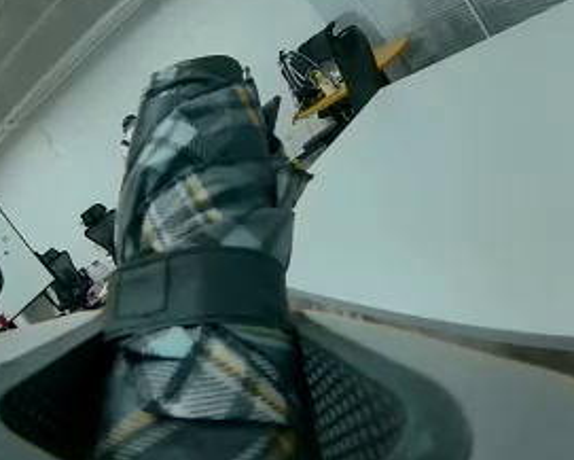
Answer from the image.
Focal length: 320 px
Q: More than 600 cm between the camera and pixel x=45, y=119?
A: no
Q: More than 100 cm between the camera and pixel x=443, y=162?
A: no
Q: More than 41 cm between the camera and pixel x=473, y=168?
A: yes
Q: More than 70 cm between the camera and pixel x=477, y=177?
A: no
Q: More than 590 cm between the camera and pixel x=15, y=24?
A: no
